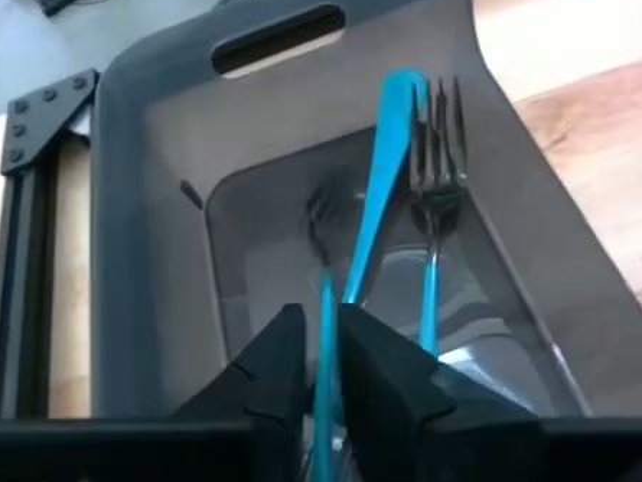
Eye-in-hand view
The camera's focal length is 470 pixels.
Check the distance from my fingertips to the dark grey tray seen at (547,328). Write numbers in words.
Eleven centimetres.
